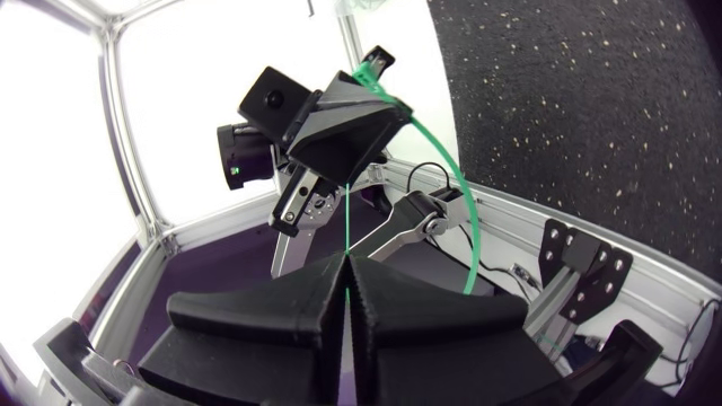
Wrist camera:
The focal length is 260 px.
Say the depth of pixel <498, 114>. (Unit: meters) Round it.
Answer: roughly 0.35 meters
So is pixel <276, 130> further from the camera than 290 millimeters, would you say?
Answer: no
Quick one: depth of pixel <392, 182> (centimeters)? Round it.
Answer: roughly 76 centimeters
